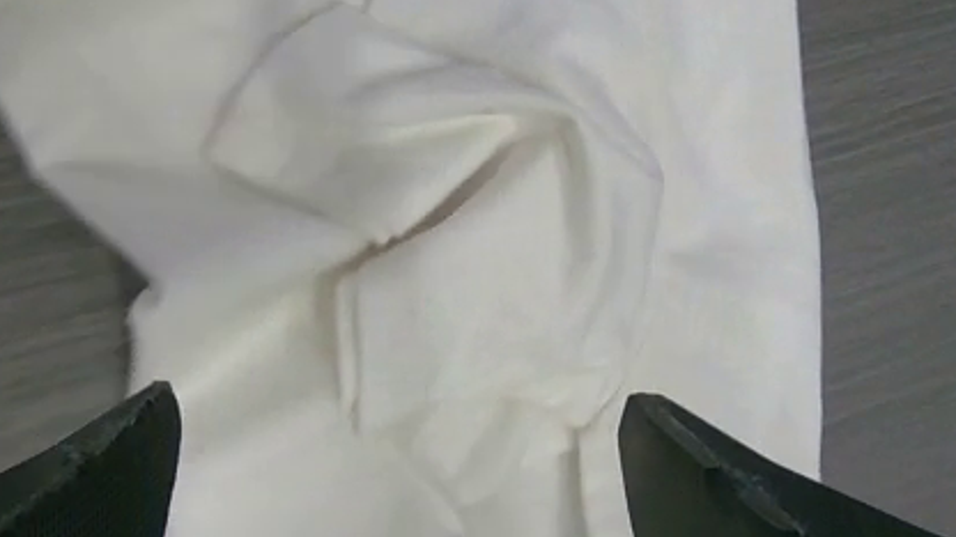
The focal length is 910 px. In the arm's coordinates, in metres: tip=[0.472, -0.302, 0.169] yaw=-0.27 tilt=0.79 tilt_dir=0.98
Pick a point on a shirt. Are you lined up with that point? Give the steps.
Shirt: at (451, 152)
Where the gripper would land if lowered straight down: (274, 292)
Error right in the picture: about 0.057 m
Error up in the picture: about 0.044 m
Picture right, in the arm's axes = (cos(yaw), sin(yaw)) = (cos(-0.27), sin(-0.27)) = (0.964, -0.267)
Picture up, in the arm's axes = (-sin(yaw), cos(yaw)) = (0.267, 0.964)
Move = error right * picture right + error up * picture up = 0.057 * (0.964, -0.267) + 0.044 * (0.267, 0.964) = (0.067, 0.027) m
New position = tip + move = (0.472, -0.302) + (0.067, 0.027) = (0.539, -0.275) m
Length of the move = sqrt(0.067^2 + 0.027^2) = 0.072 m
Lined up (within 0.02 m)? 0.072 >= 0.02, so no
